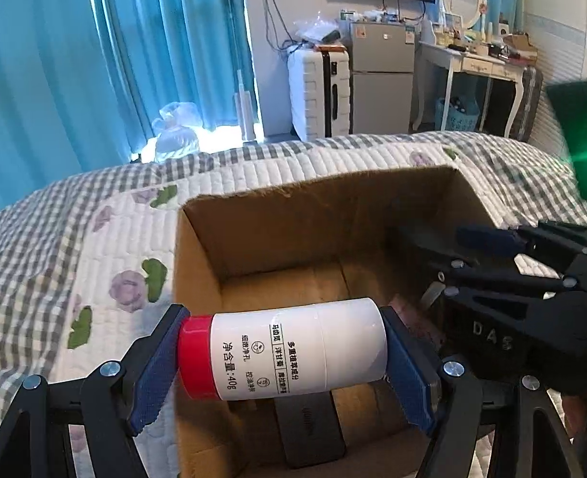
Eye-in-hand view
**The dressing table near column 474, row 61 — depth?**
Somewhere near 51.4 in.

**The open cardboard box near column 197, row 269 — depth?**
Somewhere near 7.7 in.

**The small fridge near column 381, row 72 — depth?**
Somewhere near 56.4 in.

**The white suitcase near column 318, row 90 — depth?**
Somewhere near 56.8 in.

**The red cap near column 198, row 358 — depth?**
Somewhere near 3.6 in.

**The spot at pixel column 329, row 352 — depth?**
Somewhere near 3.8 in.

